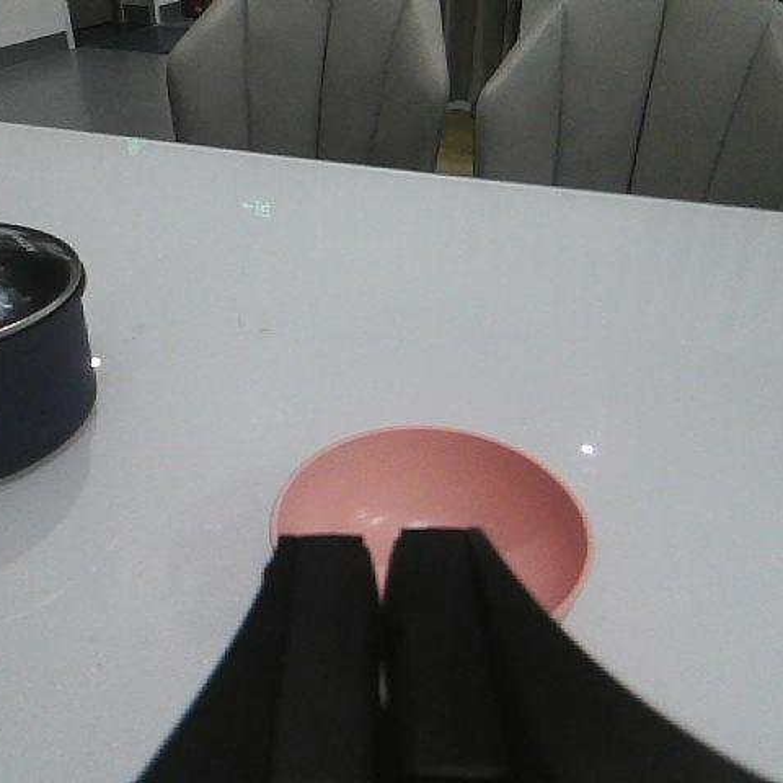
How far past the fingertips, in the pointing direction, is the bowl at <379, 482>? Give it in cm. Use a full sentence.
Depth-wise, along the approach, the bowl at <379, 482> lies in front of the fingers by 25.5 centimetres.
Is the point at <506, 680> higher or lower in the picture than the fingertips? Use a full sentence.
The point at <506, 680> is lower in the picture.
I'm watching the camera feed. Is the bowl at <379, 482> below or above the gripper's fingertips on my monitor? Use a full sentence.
The bowl at <379, 482> appears above the gripper's fingertips in the image.
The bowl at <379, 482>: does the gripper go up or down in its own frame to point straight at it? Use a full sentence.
In gripper coordinates, the vertical direction toward the bowl at <379, 482> is down.
